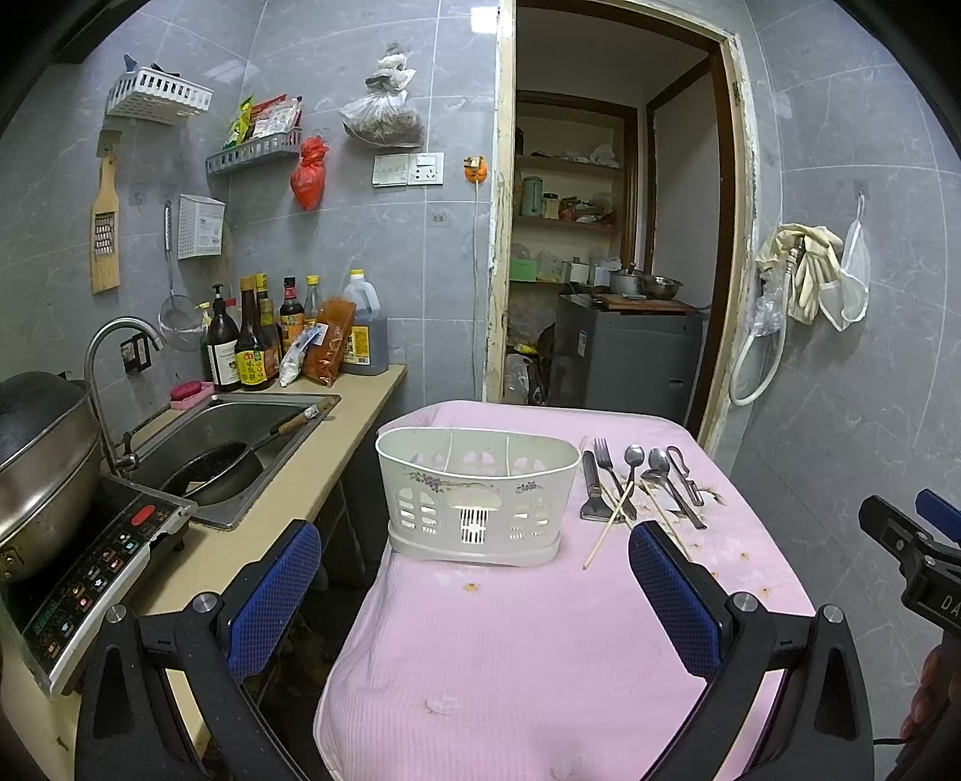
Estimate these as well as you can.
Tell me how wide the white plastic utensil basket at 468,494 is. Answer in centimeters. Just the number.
17.6

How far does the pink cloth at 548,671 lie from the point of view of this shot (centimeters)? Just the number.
24.9

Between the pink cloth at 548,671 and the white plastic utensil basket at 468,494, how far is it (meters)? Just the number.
0.172

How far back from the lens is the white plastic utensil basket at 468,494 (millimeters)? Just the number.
322

